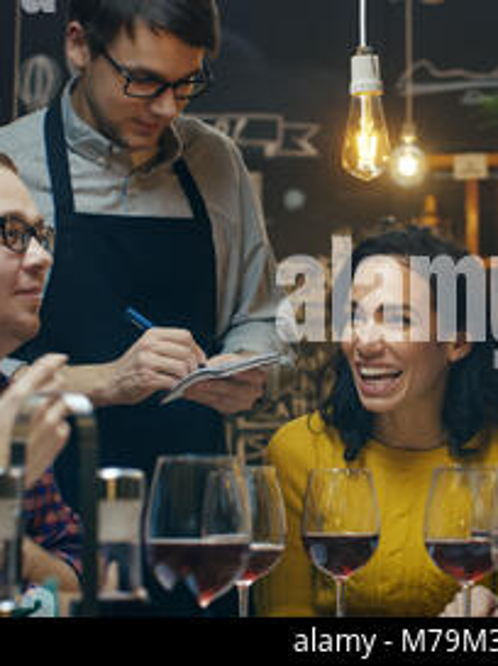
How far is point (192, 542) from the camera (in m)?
1.205
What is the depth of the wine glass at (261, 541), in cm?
135.1
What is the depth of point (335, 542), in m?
1.424
